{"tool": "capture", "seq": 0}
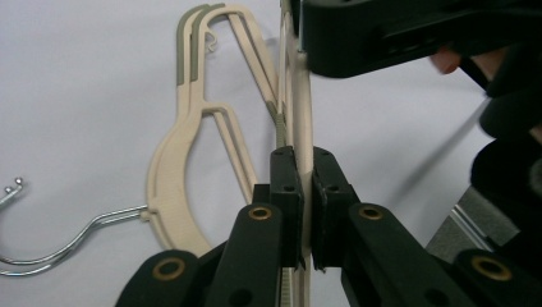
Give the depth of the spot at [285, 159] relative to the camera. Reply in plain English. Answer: 9.6cm from the camera.
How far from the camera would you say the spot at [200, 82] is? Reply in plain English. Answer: It's 24.3cm away.
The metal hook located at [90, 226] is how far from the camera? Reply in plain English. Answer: The depth is 16.2cm.
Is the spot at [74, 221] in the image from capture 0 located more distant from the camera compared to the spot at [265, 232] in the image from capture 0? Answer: yes
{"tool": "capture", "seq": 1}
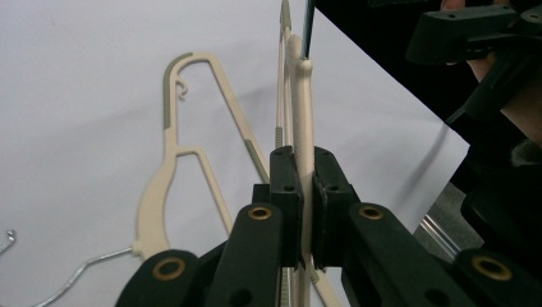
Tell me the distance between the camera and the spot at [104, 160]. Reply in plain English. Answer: The camera is 22.3cm from the spot at [104, 160].
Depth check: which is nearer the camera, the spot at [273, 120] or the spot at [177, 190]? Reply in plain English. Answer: The spot at [177, 190], it seems.
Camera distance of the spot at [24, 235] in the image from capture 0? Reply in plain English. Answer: The camera is 15.0cm from the spot at [24, 235] in the image from capture 0.
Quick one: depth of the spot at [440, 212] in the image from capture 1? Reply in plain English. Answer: It's roughly 134.1cm from the lens.
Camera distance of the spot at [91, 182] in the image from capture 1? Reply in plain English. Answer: 21.0cm, roughly.
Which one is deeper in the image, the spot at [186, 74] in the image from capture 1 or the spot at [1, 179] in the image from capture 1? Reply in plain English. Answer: That would be the spot at [186, 74] in the image from capture 1.
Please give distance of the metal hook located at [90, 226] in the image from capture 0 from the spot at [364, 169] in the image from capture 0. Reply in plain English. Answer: Looks like 21.8cm.
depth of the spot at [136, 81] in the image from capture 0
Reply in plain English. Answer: It's roughly 22.3cm from the lens.
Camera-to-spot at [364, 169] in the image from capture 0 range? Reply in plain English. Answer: I'd estimate 25.8cm.
